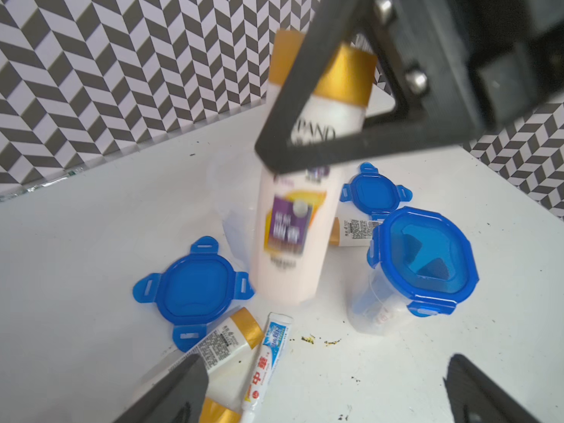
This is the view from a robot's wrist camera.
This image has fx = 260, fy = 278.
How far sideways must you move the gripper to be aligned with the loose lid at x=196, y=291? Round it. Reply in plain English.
Estimate: 14 cm to the left.
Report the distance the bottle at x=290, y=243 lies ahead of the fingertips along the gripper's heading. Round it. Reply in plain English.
That'd be 5 cm.
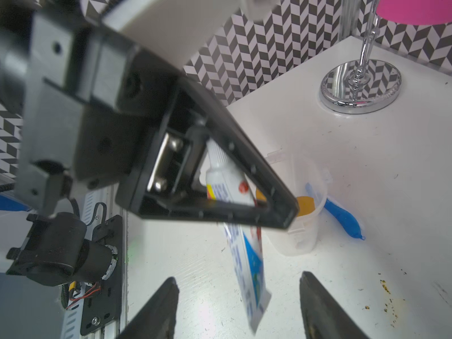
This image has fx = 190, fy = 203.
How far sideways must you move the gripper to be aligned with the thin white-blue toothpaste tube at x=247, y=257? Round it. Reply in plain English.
Estimate: 1 cm to the right.
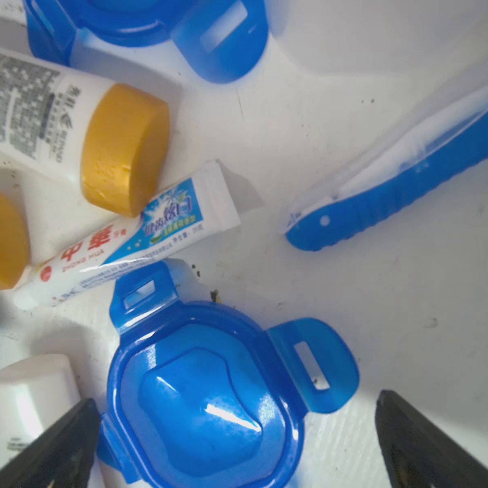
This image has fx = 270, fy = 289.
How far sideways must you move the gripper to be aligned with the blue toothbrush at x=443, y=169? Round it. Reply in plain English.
Estimate: 7 cm to the right.
